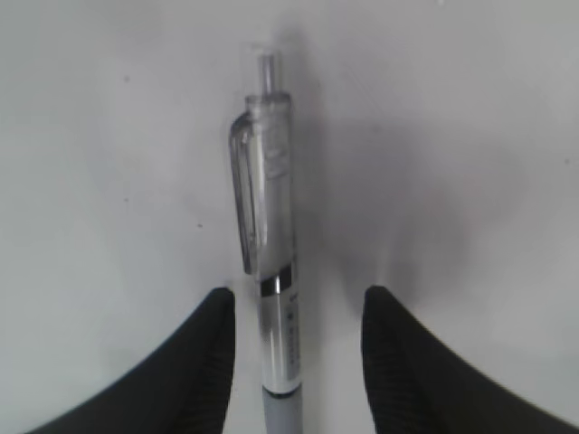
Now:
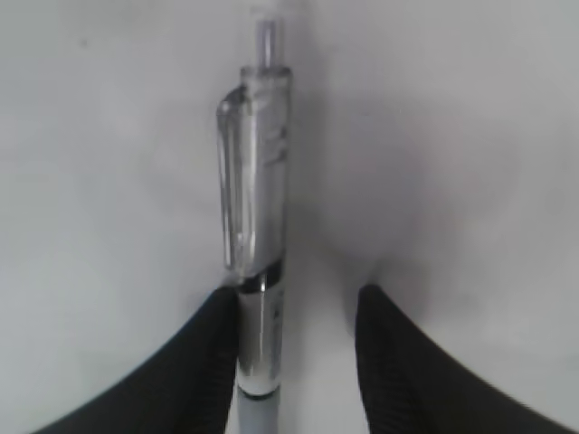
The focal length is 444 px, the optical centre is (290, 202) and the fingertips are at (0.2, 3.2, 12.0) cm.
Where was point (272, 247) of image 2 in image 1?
[284, 253]
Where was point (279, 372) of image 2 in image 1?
[298, 371]
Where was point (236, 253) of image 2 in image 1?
[252, 260]
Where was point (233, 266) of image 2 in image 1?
[250, 271]
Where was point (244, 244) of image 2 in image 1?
[258, 251]
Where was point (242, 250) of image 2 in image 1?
[257, 257]
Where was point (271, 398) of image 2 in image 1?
[294, 396]
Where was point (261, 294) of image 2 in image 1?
[277, 296]
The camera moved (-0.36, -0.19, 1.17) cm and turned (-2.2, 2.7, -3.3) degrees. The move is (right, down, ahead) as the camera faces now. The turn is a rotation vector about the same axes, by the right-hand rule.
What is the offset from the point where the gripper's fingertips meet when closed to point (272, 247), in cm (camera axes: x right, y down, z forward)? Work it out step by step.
Same point in image 1: (284, 253)
Lens distortion: small
Without the rotation = (284, 253) rotated by (2.2, -2.7, 3.3) degrees = (261, 235)
Disparity in y = 235 - 247 = -12 px
Pixels from centre = 235 - 202 = 33 px
Depth = (focal length × move down - pixels from centre × move ahead) / disparity = (444 × (-0.19) - 33 × 1.17) / (-12) = (-84.36 - 38.61) / (-12) = -122.97 / (-12) = 10.2 cm
Right of the camera = (x - centre x) × depth / focal length = (272 - 290) × 10.2 / 444 = -0.4 cm
Down from the camera = (y - centre y) × depth / focal length = (247 - 202) × 10.2 / 444 = 1.0 cm
Offset = (right, down, depth) - fingertips = (-0.4, 1.0, 10.2) - (0.2, 3.2, 12.0) = (-0.6, -2.2, -1.8) cm
Would the fingertips close on that exact spot? no
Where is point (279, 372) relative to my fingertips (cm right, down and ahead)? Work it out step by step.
Same point in image 1: (298, 371)
Lens distortion: small
Without the rotation = (298, 371) rotated by (2.2, -2.7, 3.3) degrees = (268, 351)
Disparity in y = 351 - 372 = -21 px
Pixels from centre = 351 - 202 = 149 px
Depth = (focal length × move down - pixels from centre × move ahead) / disparity = (444 × (-0.19) - 149 × 1.17) / (-21) = (-84.36 - 174.33) / (-21) = -258.69 / (-21) = 12.3 cm
Right of the camera = (x - centre x) × depth / focal length = (279 - 290) × 12.3 / 444 = -0.3 cm
Down from the camera = (y - centre y) × depth / focal length = (372 - 202) × 12.3 / 444 = 4.7 cm
Offset = (right, down, depth) - fingertips = (-0.3, 4.7, 12.3) - (0.2, 3.2, 12.0) = (-0.5, 1.5, 0.3) cm
Would the fingertips close on that exact spot? maybe
